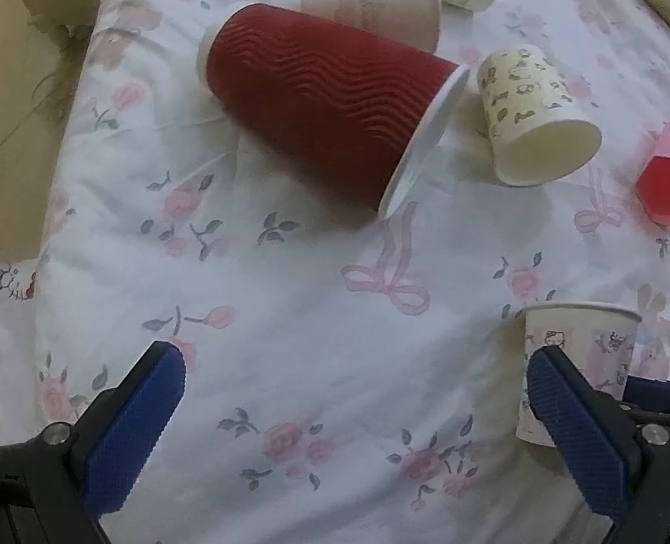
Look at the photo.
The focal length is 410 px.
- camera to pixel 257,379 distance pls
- 0.185 metres
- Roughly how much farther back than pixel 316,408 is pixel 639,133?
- 0.075 metres
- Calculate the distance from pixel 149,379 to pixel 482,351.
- 0.173 metres
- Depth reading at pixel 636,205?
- 0.247 metres
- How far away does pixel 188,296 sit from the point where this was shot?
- 0.192 metres
